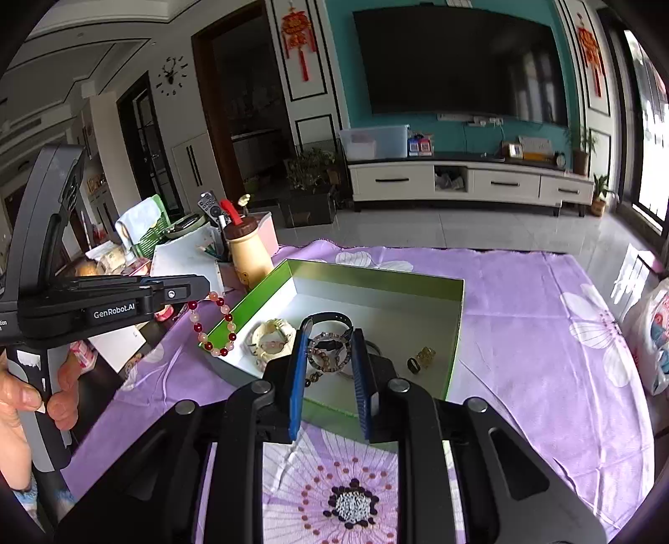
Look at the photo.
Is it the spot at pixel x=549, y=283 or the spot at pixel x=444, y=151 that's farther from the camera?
spot at pixel x=444, y=151
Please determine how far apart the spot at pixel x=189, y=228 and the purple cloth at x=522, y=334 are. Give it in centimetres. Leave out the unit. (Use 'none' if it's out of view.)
67.9
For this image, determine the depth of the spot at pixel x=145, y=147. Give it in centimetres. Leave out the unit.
277.2
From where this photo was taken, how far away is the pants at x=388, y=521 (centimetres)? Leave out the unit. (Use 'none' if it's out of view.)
none
